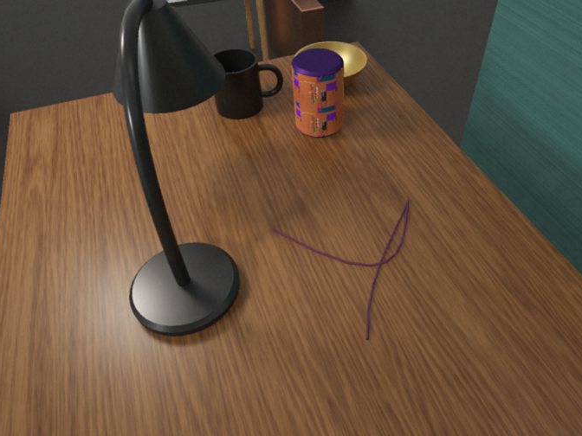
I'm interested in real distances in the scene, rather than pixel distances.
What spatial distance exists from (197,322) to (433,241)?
28.7 cm

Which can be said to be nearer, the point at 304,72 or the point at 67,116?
the point at 304,72

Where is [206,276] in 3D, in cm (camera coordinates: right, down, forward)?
(-9.2, 6.4, 50.8)

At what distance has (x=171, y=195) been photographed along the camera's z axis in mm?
626

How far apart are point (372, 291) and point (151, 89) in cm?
32.4

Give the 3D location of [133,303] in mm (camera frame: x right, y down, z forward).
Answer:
(-164, 90, 492)

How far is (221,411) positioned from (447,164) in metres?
0.435

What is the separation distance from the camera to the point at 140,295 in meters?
0.498

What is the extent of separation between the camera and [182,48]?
1.616ft

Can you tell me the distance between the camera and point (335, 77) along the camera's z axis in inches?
24.39

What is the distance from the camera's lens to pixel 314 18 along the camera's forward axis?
6.316ft

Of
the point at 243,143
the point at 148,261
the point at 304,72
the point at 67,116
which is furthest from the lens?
the point at 67,116

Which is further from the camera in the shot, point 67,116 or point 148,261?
point 67,116

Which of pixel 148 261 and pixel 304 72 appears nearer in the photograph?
pixel 148 261

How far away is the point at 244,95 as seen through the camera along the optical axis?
70.5cm

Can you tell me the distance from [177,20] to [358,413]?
435 mm

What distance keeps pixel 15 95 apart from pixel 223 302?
240.1cm

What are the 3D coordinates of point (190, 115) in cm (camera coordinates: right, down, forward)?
(-16.0, -16.6, 75.0)

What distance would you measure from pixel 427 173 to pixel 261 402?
37.5 cm

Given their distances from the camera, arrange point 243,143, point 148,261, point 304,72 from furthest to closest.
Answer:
point 243,143 → point 304,72 → point 148,261

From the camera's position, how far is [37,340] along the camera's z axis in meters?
0.491

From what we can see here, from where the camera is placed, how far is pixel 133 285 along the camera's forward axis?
0.508 m

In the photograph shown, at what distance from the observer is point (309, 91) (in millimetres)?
630
